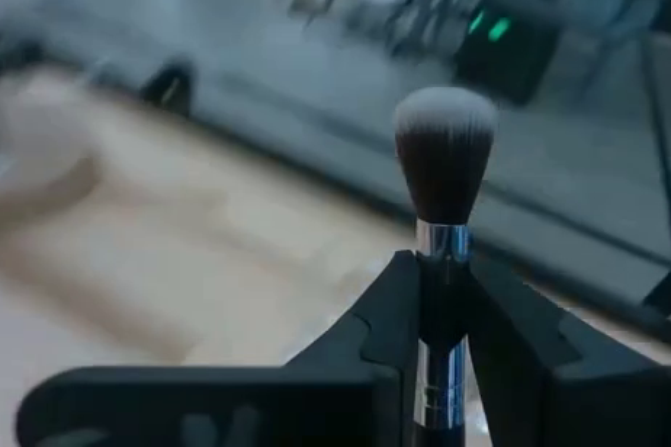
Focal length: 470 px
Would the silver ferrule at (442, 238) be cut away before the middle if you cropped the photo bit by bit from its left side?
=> no
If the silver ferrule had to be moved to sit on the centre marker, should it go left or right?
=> left
